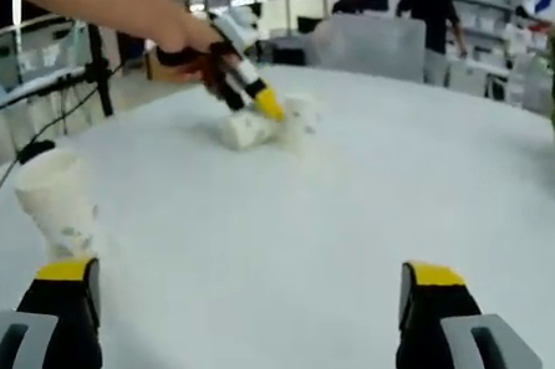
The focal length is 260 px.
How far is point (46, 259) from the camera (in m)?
0.203
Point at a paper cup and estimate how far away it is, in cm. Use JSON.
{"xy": [247, 128], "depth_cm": 39.0}
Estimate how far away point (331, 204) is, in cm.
27.2
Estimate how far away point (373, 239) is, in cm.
21.8
